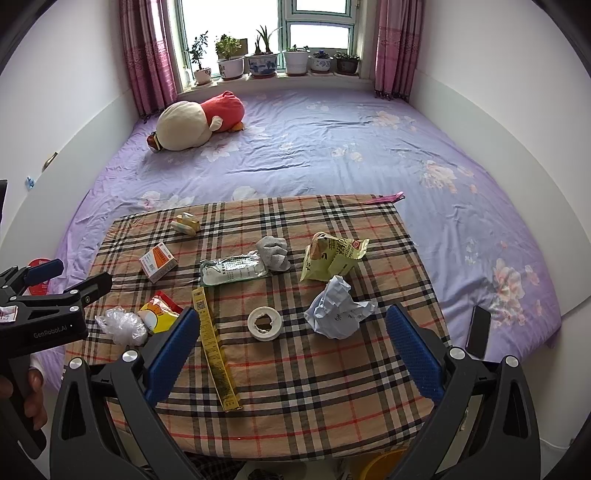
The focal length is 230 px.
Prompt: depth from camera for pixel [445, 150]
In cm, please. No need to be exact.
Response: That's 99 centimeters.

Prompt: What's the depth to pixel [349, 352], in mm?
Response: Estimated at 228 millimeters.

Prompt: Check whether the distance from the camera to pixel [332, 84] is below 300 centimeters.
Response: yes

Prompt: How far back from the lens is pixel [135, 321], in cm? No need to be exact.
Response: Its depth is about 22 centimeters.

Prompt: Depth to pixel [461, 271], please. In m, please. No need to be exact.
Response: Estimated at 0.56 meters.

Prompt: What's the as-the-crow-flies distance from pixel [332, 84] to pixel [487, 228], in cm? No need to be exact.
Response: 147 centimeters

